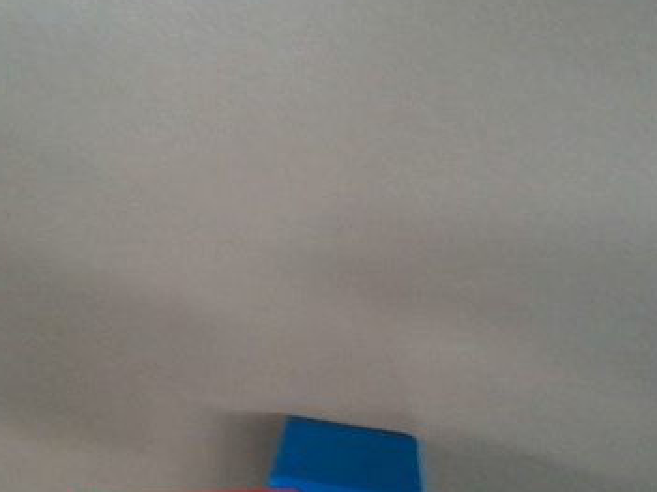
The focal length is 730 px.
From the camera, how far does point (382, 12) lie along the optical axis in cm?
23.9

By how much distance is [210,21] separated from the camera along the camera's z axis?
0.796ft

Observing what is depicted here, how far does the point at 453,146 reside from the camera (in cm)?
24.6

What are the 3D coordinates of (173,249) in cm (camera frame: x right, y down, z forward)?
(-5.6, 0.1, 25.8)

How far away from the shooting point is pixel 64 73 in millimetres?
248

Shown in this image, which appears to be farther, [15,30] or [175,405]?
[175,405]

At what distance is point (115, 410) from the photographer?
27.2cm

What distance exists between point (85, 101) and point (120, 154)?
2.2 centimetres

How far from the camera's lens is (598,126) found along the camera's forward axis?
24.2cm

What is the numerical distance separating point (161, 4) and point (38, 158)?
0.070m

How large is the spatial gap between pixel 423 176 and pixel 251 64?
0.224 feet

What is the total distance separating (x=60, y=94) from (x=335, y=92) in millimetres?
96

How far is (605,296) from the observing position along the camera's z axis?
0.827ft

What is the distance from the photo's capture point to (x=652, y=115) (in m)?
0.241

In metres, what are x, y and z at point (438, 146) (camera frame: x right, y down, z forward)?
(0.035, -0.032, 0.246)

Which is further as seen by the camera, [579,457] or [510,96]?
[579,457]

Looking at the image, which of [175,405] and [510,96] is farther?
[175,405]

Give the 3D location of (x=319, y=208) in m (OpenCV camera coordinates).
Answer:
(-0.004, -0.013, 0.252)

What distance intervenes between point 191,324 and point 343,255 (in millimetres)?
61

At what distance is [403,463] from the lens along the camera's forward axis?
244 millimetres

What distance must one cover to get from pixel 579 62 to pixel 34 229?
19.4 centimetres
